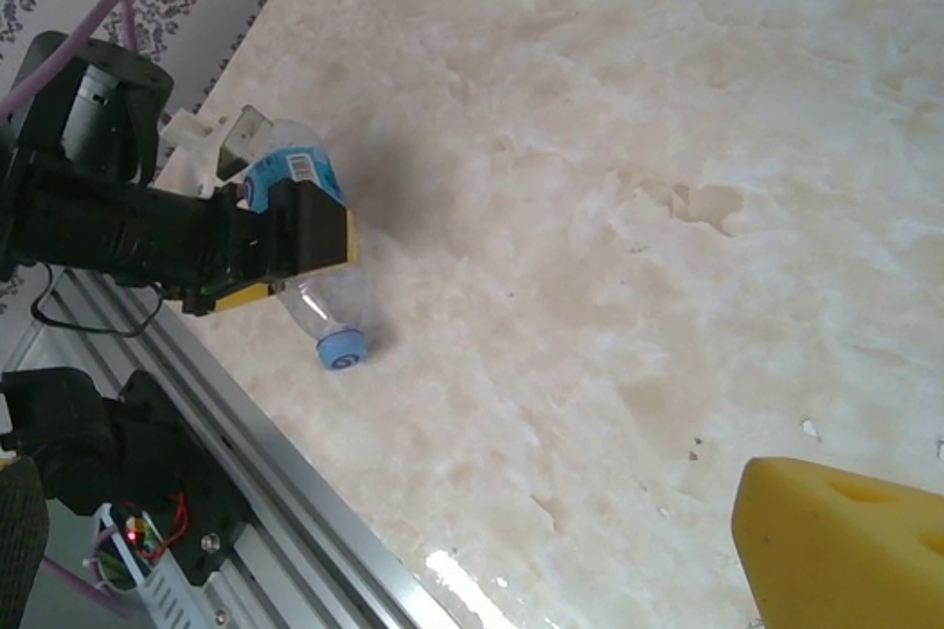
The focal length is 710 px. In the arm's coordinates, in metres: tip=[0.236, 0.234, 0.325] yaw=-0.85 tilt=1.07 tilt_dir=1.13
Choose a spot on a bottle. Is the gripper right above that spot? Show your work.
Bottle: pixel (326, 301)
Going straight down, the gripper lands at: (784, 563)
Error right in the picture ≈ -0.242 m
Error up in the picture ≈ 0.171 m
Picture right, in the arm's axes = (cos(yaw), sin(yaw)) = (cos(-0.85), sin(-0.85)) = (0.660, -0.751)
Picture up, in the arm's axes = (-sin(yaw), cos(yaw)) = (0.751, 0.660)
Move = error right * picture right + error up * picture up = -0.242 * (0.660, -0.751) + 0.171 * (0.751, 0.660) = (-0.031, 0.295) m
Target = tip + move = (0.236, 0.234) + (-0.031, 0.295) = (0.205, 0.529) m
Length of the move = sqrt((-0.031)^2 + 0.295^2) = 0.297 m
Lined up (within 0.02 m)? 0.297 >= 0.02, so no
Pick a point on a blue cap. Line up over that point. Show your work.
Blue cap: pixel (342, 349)
Going straight down, the gripper lands at: (784, 563)
Error right in the picture ≈ -0.230 m
Error up in the picture ≈ 0.135 m
Picture right, in the arm's axes = (cos(yaw), sin(yaw)) = (cos(-0.85), sin(-0.85)) = (0.660, -0.751)
Picture up, in the arm's axes = (-sin(yaw), cos(yaw)) = (0.751, 0.660)
Move = error right * picture right + error up * picture up = -0.230 * (0.660, -0.751) + 0.135 * (0.751, 0.660) = (-0.050, 0.262) m
Target = tip + move = (0.236, 0.234) + (-0.050, 0.262) = (0.186, 0.496) m
Length of the move = sqrt((-0.050)^2 + 0.262^2) = 0.267 m
Lined up to begin with (within 0.02 m)? 0.267 >= 0.02, so no
